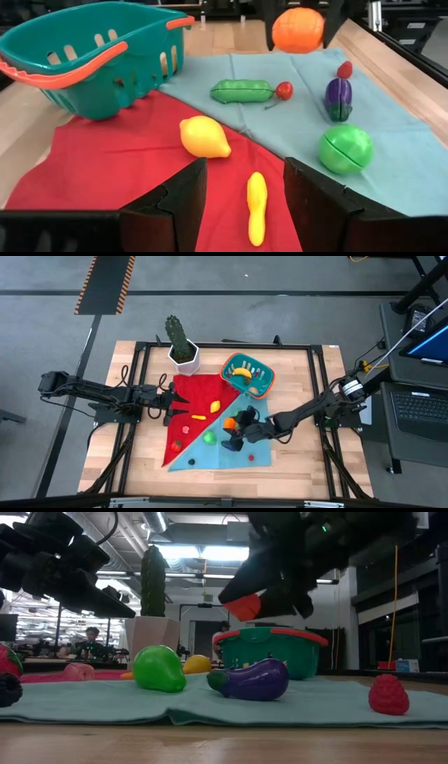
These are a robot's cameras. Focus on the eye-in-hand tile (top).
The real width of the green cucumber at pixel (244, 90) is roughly 3 cm.
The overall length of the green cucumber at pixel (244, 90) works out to 9 cm.
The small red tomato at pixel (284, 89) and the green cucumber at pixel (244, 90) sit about 6 cm from each other.
